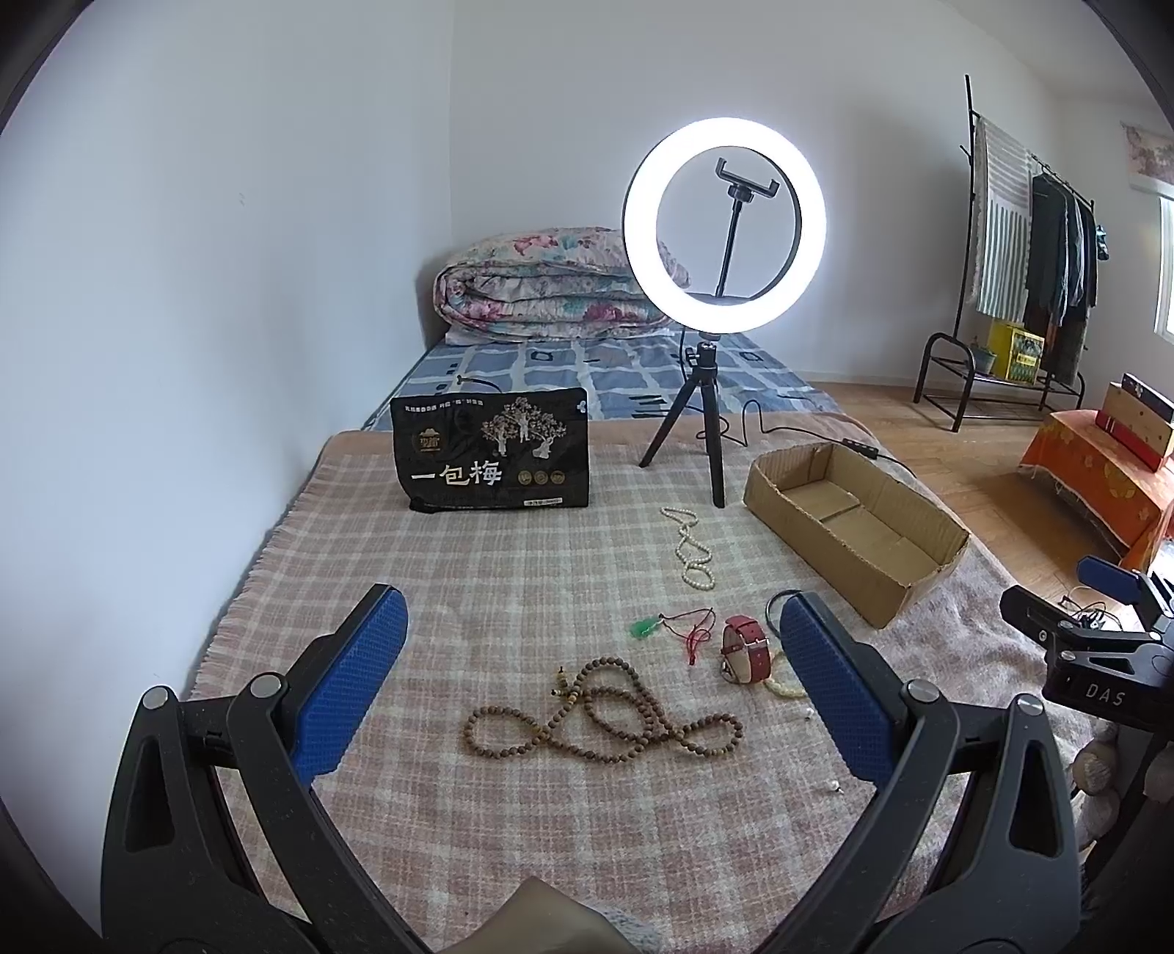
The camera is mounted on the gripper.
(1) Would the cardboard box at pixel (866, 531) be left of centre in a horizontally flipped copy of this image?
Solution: yes
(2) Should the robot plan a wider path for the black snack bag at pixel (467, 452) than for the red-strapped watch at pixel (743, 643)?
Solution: yes
